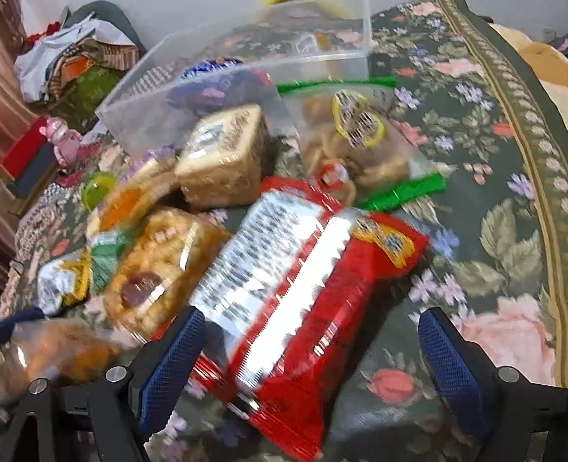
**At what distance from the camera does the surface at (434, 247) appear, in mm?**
roughly 145 millimetres

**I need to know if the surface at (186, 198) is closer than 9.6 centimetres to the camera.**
no

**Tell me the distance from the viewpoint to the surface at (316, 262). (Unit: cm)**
roughly 12.3 centimetres

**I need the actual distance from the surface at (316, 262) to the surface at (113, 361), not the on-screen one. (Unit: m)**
roughly 0.138 metres

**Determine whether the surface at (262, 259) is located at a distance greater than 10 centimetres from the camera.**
yes

